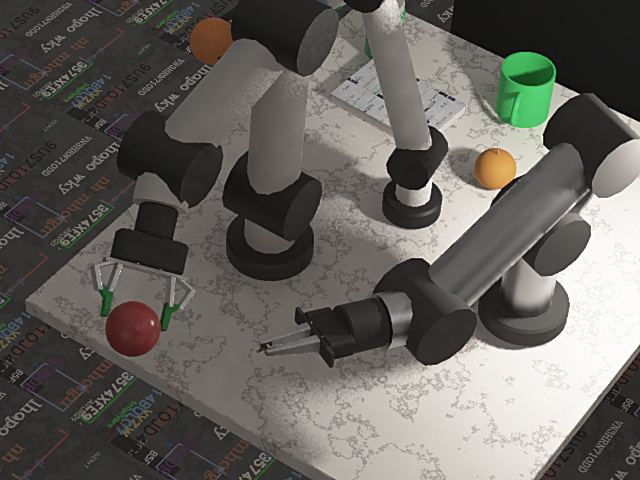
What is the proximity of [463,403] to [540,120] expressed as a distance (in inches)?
24.64

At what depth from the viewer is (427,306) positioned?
2.639 m

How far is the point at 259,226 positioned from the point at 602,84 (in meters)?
1.077

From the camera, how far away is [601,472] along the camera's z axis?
3.804 meters

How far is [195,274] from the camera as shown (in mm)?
2951

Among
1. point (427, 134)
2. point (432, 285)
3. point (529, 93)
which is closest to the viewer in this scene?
point (432, 285)

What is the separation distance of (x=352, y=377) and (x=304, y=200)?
27.3 centimetres

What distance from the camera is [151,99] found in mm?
4500

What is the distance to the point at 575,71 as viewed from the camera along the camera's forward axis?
3.753 m

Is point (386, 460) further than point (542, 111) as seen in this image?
No

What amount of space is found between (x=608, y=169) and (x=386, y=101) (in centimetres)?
38.6

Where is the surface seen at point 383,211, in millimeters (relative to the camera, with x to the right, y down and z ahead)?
(100, -45, 3056)

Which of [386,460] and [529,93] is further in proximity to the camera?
[529,93]

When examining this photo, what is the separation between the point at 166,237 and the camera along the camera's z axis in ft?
8.883

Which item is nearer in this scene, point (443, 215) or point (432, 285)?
point (432, 285)

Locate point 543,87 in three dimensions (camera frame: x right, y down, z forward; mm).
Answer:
(364, -249, 3166)

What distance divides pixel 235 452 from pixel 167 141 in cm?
122.4

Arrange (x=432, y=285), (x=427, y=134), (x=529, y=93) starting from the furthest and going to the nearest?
(x=529, y=93) → (x=427, y=134) → (x=432, y=285)

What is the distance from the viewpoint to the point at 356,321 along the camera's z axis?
2617 mm

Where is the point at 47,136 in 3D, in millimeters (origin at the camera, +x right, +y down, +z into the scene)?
(-616, -234, 4394)

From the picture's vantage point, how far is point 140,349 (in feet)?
8.758

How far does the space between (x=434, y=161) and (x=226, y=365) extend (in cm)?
45.5

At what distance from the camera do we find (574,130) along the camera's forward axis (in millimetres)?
2710
